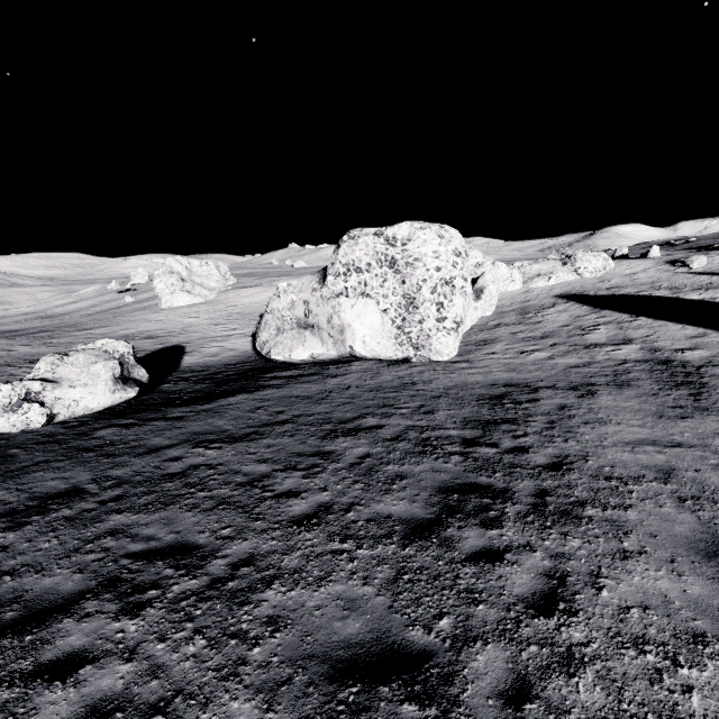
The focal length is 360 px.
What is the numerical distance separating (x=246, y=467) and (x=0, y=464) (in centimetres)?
728

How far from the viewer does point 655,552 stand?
18.6ft

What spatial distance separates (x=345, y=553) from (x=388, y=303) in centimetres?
1363

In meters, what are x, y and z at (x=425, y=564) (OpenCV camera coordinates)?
(1.03, 3.22, 5.65)

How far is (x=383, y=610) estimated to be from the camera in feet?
16.0

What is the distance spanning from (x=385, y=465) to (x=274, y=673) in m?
5.09

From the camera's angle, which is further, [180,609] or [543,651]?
[180,609]

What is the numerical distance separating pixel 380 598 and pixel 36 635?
4.57 meters

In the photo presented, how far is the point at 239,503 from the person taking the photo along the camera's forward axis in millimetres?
7547

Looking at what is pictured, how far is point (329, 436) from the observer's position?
35.5 ft

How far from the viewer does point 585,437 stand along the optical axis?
972cm

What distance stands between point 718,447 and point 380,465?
27.4ft

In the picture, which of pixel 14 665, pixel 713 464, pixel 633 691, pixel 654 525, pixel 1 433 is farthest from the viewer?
pixel 1 433

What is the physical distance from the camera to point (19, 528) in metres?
7.04

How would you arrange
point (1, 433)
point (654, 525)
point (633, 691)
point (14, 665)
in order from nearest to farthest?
point (633, 691), point (14, 665), point (654, 525), point (1, 433)

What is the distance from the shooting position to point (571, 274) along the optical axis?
3562cm

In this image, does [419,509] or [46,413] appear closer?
[419,509]

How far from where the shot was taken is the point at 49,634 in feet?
15.6

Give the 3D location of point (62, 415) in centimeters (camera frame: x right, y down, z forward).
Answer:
(-1138, 213, 1377)

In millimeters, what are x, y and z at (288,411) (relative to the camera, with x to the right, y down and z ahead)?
(-2654, 1944, 13375)

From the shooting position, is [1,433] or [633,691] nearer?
[633,691]

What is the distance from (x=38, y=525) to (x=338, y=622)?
6.54 meters

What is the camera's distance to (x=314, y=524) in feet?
22.2
